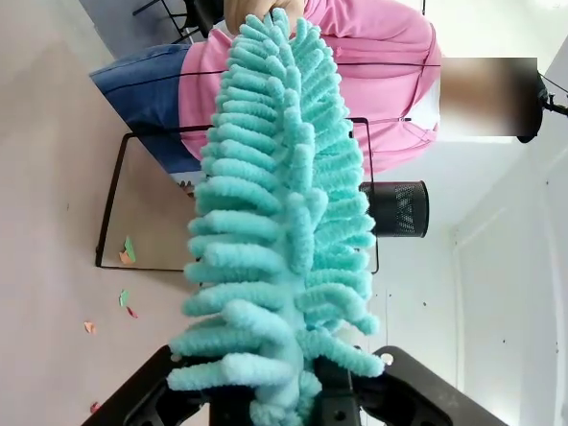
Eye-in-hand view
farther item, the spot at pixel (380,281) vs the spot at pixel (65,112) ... spot at pixel (380,281)
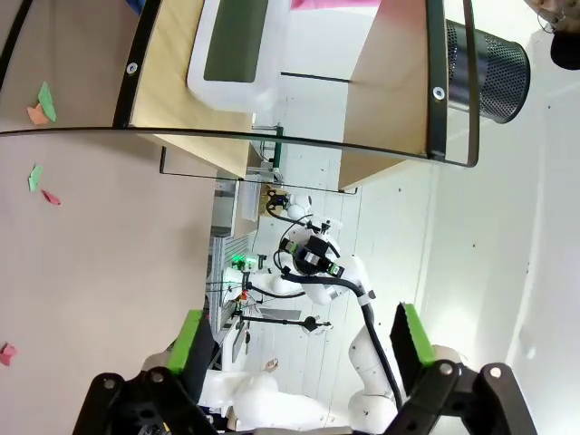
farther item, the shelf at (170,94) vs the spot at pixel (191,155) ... spot at pixel (191,155)
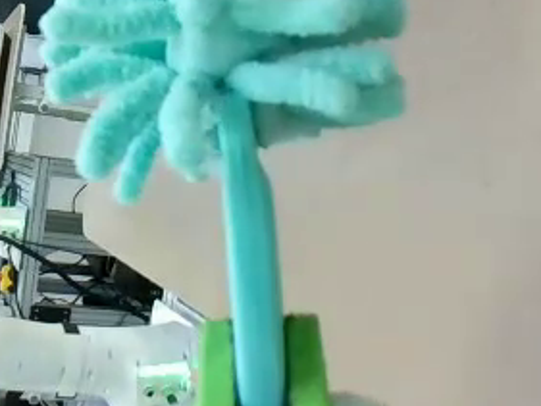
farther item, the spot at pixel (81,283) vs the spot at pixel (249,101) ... spot at pixel (81,283)
